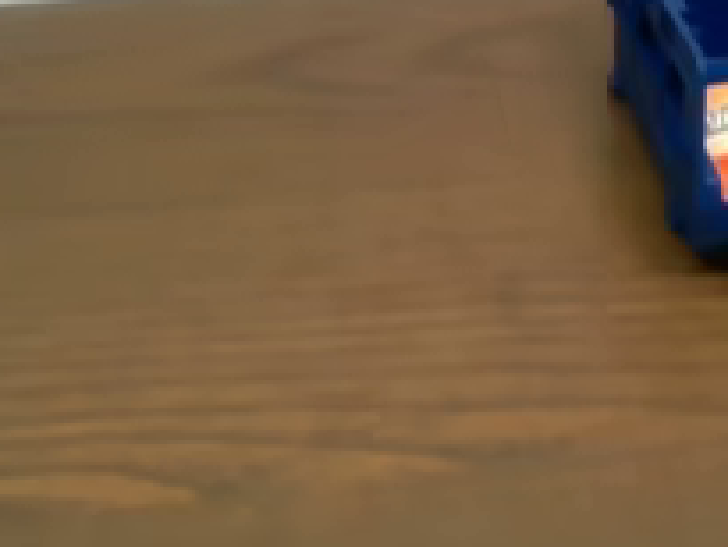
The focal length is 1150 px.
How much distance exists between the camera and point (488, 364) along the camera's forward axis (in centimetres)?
36.5

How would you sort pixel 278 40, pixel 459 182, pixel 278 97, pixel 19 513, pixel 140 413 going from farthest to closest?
pixel 278 40
pixel 278 97
pixel 459 182
pixel 140 413
pixel 19 513

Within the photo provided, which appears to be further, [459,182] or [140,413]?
[459,182]

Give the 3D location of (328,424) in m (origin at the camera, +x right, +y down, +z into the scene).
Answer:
(-0.010, 0.044, 0.351)

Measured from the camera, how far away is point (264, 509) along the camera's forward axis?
1.078 feet

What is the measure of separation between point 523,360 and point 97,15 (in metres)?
0.34

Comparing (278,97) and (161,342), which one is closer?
(161,342)

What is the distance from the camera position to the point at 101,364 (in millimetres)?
382

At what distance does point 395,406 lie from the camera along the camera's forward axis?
13.90 inches

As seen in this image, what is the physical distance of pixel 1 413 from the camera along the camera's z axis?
368 millimetres

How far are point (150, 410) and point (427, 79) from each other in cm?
21.9

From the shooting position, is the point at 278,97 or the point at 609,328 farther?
the point at 278,97

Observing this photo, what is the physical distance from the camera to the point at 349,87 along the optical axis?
20.26 inches

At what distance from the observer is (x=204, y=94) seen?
0.52 meters

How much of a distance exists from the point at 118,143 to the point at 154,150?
0.02 meters

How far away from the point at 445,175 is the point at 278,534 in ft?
0.58

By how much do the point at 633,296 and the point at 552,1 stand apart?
0.766ft

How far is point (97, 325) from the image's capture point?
39.9cm

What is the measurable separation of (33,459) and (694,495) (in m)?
0.19

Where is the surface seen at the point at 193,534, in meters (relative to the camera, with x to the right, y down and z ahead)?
(-0.045, 0.069, 0.325)

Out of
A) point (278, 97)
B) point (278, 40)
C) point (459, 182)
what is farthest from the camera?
point (278, 40)

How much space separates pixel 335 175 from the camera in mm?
458

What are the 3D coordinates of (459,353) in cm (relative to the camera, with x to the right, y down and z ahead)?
(3.1, 2.5, 36.9)
